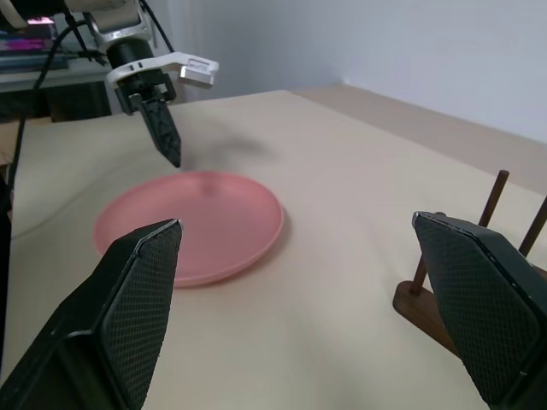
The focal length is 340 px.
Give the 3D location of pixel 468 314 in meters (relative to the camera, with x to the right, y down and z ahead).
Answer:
(0.045, 0.025, 0.075)

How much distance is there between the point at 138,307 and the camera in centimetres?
6.9

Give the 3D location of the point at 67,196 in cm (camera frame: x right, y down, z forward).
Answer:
(-25.2, -1.0, 41.5)

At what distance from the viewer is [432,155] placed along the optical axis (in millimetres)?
513

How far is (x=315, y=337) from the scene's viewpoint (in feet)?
0.791

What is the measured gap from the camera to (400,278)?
287mm

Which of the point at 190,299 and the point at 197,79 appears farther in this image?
the point at 197,79

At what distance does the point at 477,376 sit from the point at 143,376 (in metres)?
0.072

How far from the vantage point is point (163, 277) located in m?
0.084

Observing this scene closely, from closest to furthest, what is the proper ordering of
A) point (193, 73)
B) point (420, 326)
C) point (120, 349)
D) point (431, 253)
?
1. point (120, 349)
2. point (431, 253)
3. point (420, 326)
4. point (193, 73)

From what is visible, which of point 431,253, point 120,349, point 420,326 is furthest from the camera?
point 420,326

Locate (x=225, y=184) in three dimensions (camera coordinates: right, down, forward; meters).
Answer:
(-0.056, -0.025, 0.420)

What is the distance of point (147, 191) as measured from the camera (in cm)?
40.2

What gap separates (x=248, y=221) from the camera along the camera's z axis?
356 millimetres

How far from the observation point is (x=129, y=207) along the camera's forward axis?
1.240 ft

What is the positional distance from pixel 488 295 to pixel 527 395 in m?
0.018

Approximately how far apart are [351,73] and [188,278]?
827 millimetres

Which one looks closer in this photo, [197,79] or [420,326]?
[420,326]

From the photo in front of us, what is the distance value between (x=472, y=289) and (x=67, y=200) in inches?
17.43

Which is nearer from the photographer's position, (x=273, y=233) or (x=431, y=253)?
(x=431, y=253)

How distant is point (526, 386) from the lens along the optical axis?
0.061m

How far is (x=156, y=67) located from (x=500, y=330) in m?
0.382

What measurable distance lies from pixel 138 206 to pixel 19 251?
12.0cm
